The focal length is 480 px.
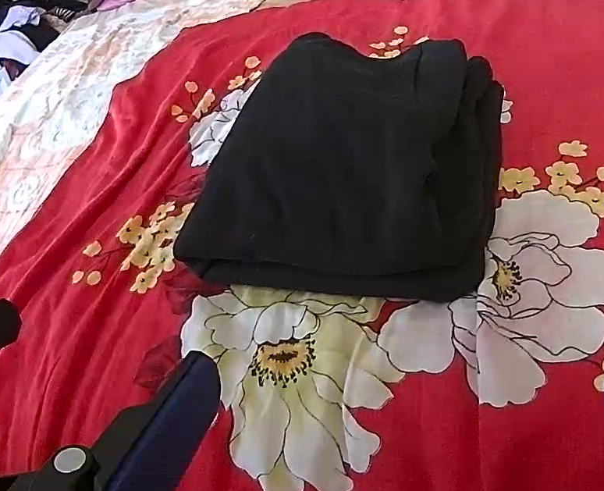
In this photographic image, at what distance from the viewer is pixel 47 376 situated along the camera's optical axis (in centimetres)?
31.5

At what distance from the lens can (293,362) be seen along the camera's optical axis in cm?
26.7

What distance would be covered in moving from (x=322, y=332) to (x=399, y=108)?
0.492ft

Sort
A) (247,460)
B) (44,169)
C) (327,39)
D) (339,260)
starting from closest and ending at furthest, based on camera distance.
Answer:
(247,460) < (339,260) < (327,39) < (44,169)

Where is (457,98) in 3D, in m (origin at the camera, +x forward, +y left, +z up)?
(0.308, -0.105, 0.102)

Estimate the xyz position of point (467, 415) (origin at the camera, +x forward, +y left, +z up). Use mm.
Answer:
(210, -76, -83)

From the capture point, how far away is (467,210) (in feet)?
0.846

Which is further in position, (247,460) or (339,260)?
(339,260)

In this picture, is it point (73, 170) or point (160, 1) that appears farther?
point (160, 1)

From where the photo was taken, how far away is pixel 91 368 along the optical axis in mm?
317

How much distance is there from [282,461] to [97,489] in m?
0.173

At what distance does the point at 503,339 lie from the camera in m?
0.228

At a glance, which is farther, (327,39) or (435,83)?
(327,39)

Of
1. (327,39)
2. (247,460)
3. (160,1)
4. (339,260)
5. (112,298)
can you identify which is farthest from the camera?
(160,1)

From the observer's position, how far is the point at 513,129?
0.348m

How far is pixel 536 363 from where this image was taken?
0.695 ft

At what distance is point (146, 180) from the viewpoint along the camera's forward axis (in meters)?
0.453

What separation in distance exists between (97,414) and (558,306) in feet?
0.969

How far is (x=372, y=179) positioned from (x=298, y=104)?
102mm

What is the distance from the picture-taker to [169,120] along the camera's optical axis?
520 mm

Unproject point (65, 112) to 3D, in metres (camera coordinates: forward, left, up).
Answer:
(0.674, 0.384, 0.199)

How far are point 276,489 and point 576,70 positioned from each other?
16.72 inches

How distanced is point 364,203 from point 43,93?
2.574ft
